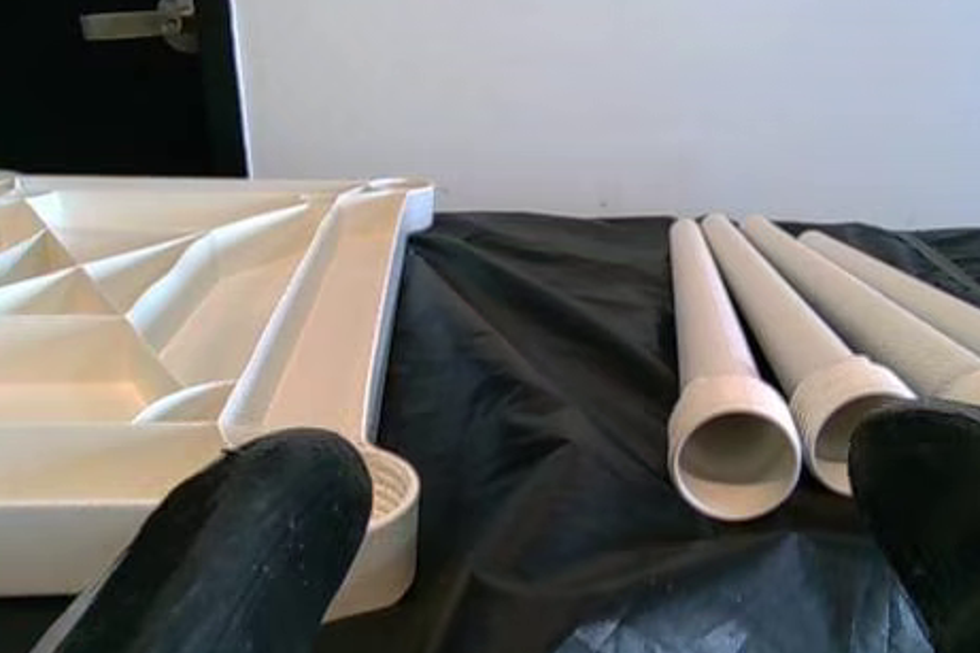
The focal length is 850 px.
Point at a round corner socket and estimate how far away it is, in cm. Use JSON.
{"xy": [751, 432], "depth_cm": 33.9}
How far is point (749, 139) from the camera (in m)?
0.813
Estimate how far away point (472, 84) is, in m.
0.803
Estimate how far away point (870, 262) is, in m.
0.530
